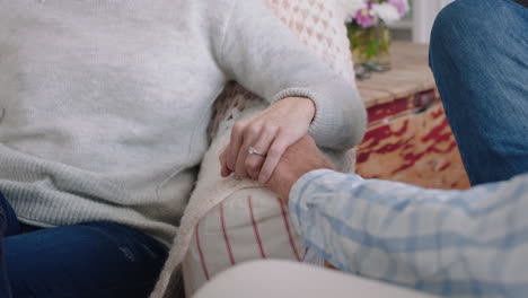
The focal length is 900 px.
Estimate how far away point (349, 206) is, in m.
1.025
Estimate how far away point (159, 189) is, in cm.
146.3
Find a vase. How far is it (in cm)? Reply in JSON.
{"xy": [370, 44], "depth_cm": 227.8}
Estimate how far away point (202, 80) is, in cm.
149.4
